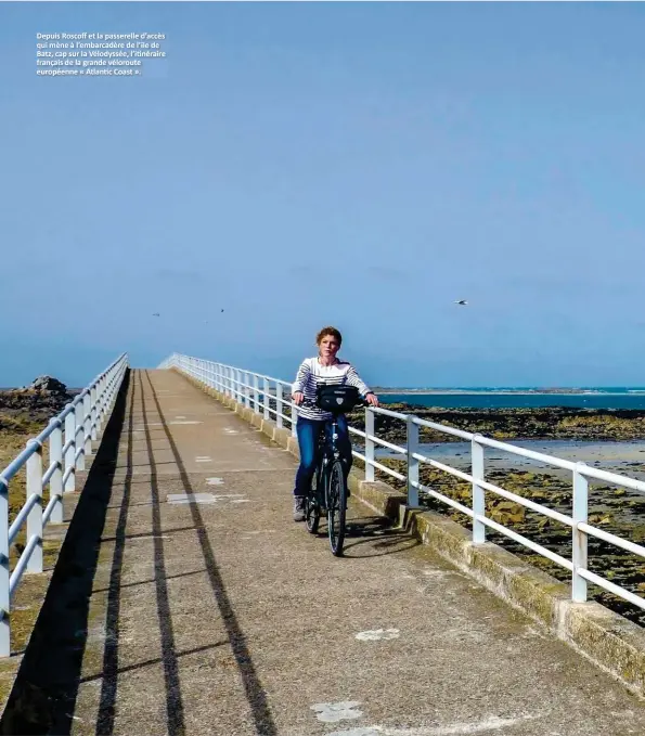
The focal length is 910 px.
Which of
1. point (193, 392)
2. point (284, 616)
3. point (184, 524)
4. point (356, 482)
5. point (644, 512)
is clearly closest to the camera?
point (284, 616)

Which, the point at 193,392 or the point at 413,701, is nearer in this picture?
the point at 413,701

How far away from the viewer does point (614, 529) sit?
683 inches

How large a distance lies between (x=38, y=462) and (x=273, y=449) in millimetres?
10495

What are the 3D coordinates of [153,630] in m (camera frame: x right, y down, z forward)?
(-1.13, 1.76, 6.08)

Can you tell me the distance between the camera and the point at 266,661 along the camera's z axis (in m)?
5.39

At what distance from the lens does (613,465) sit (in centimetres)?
3156

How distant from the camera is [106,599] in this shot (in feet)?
22.5

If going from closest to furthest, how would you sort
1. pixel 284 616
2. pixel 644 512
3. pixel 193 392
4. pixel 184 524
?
1. pixel 284 616
2. pixel 184 524
3. pixel 644 512
4. pixel 193 392

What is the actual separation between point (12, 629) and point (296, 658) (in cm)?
173

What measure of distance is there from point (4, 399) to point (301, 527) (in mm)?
58401

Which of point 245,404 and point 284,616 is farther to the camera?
point 245,404

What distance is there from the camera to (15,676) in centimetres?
470

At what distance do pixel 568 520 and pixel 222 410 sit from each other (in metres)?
21.8

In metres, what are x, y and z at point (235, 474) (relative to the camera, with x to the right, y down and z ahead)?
(-1.31, 1.61, 13.75)

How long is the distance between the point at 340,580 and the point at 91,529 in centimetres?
343

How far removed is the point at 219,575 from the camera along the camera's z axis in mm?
7559

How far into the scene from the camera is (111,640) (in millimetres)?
5891

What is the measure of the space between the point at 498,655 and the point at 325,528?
13.4 feet

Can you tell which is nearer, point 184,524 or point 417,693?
point 417,693

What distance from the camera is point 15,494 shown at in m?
13.7

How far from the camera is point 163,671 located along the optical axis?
208 inches

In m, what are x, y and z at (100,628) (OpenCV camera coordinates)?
(-1.51, 1.76, 6.16)
